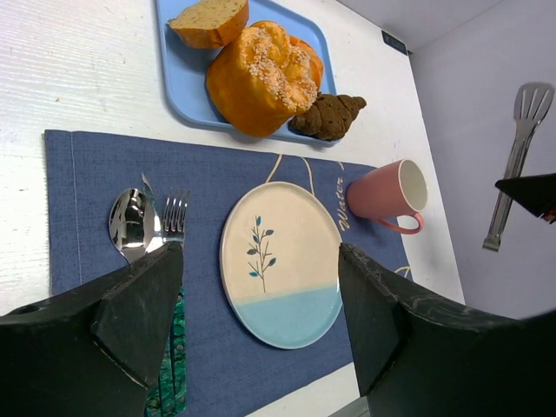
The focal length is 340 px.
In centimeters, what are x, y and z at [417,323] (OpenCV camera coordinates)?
(3.0, 2.3, 7.0)

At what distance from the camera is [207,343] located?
1.143 feet

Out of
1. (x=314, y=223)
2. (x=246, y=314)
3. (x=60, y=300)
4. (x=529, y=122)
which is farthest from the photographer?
(x=529, y=122)

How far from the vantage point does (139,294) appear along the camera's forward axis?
0.326 feet

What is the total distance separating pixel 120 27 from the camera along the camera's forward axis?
36.4cm

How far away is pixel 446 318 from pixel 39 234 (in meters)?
0.31

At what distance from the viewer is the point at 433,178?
0.79m

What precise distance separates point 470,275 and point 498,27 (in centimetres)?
56.5

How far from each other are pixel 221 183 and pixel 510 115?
69.5cm

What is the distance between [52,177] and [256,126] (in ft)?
0.73

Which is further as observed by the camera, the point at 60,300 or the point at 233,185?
the point at 233,185

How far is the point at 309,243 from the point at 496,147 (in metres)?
0.57

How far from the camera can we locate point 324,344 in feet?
1.48

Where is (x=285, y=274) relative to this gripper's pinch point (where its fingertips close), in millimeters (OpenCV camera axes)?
(23, 62, 278)

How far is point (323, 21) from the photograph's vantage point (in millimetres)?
625

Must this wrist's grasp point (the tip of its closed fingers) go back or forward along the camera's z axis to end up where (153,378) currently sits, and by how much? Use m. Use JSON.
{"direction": "back", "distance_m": 0.036}

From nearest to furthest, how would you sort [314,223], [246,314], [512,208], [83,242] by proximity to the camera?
[83,242] → [246,314] → [314,223] → [512,208]

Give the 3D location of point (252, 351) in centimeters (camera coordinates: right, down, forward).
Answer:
(-2.1, 15.6, 38.0)

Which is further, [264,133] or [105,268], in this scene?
[264,133]

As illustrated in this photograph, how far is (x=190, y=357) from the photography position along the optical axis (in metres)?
0.33

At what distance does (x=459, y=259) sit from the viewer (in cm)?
81.5

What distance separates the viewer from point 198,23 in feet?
1.22

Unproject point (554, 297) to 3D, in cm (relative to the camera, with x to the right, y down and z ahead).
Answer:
(57.5, 17.4, 68.5)

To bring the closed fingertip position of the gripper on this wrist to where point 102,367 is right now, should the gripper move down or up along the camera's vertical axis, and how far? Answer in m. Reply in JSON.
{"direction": "down", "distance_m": 0.020}

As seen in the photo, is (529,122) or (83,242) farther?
(529,122)

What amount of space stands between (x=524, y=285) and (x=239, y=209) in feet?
2.23

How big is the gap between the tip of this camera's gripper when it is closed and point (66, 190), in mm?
227
